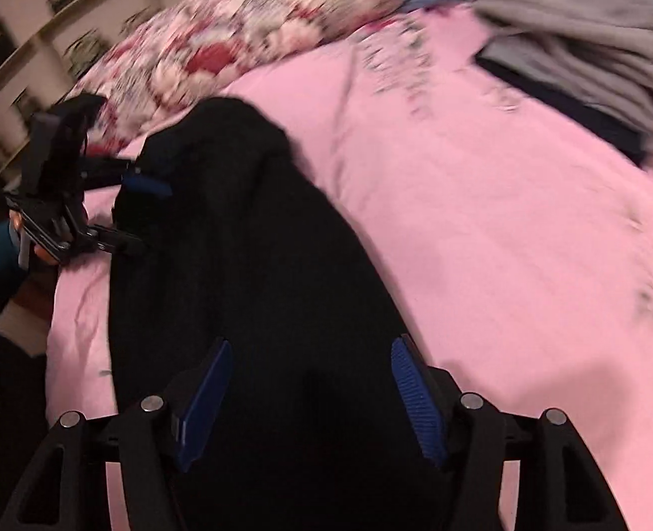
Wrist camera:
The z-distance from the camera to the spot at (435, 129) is 24.6 centimeters.
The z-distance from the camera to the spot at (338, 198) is 23.1 centimeters.
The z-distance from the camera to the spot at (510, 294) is 16.0 centimeters.
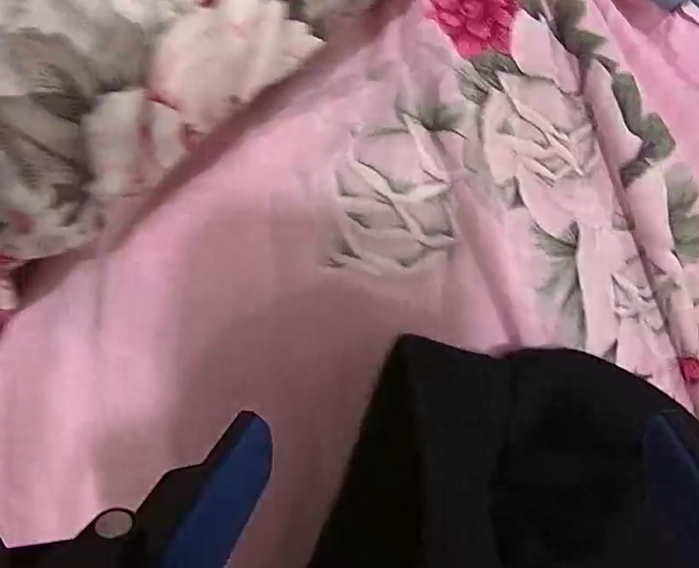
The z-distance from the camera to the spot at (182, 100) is 13.9 centimeters.
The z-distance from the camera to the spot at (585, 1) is 25.0 centimeters.
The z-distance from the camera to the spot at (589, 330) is 19.5 centimeters.
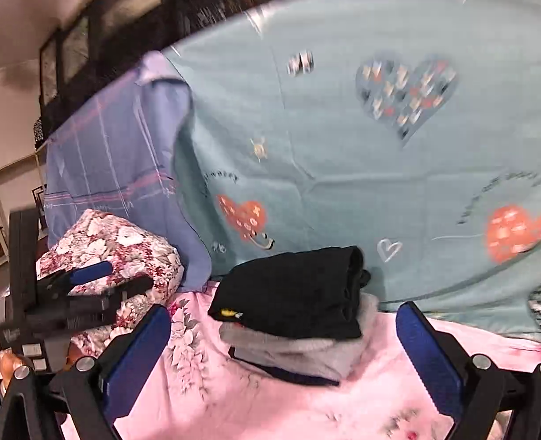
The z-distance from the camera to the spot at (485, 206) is 35.8 centimeters.
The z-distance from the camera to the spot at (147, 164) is 75.3 centimeters.
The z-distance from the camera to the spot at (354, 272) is 43.5 centimeters.
